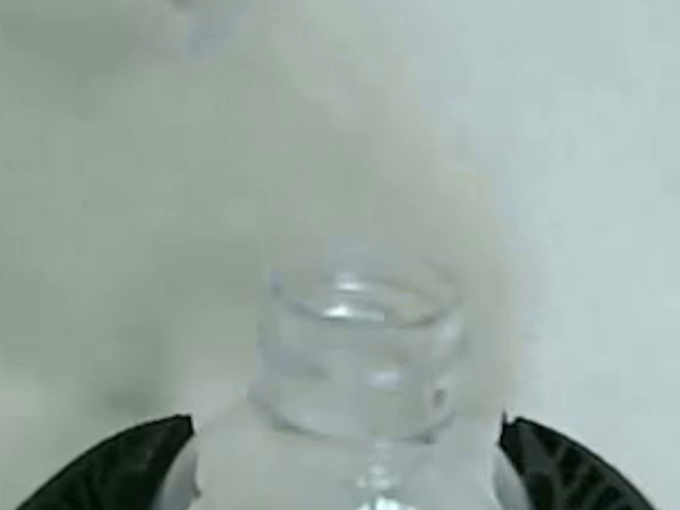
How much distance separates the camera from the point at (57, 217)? around 11.6 cm
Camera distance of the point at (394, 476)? around 12.1 cm
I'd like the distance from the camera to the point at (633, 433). around 12.6 cm
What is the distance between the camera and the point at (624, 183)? around 11.5 cm
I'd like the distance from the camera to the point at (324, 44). around 11.0 cm
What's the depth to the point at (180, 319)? around 12.1 cm
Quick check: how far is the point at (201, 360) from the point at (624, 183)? around 5.3 cm
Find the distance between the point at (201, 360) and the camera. around 12.2 cm
